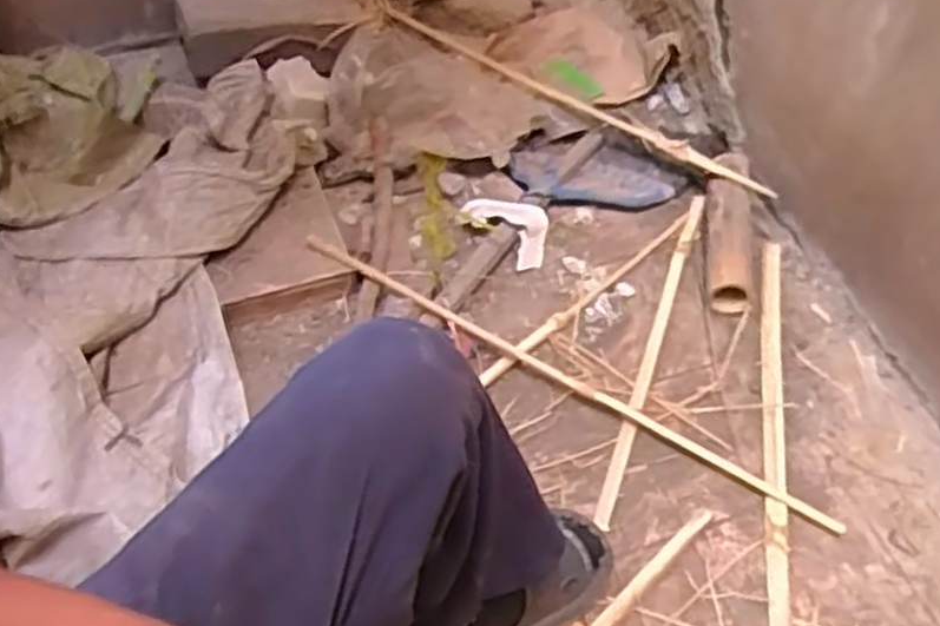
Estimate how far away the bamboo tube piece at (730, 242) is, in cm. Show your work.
Edge pixels: (730, 153), (729, 314)
Real size: about 22.0 cm
Apparent size = sqrt((730 - 729)^2 + (314 - 153)^2) = 161 px
Focal length: about 930 px
Depth = focal length * real size / apparent size = 930 * 22.0 / 161 = 127.1 cm
